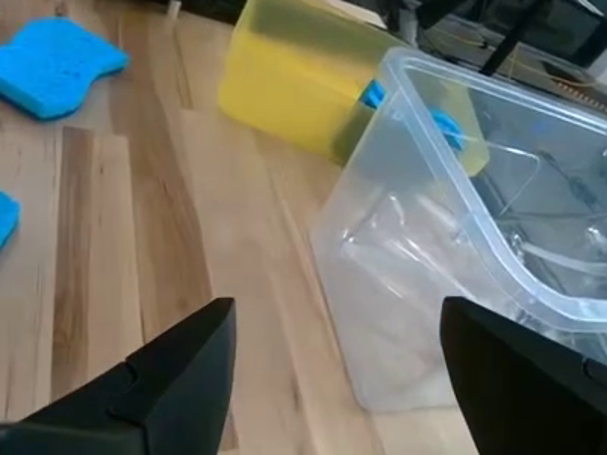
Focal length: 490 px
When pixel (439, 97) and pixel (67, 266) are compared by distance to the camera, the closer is pixel (67, 266).
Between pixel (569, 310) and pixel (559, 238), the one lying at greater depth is pixel (559, 238).
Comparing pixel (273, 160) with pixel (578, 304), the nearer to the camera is pixel (578, 304).
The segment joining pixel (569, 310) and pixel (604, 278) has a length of 161 mm.
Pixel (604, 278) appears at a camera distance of 316 mm.
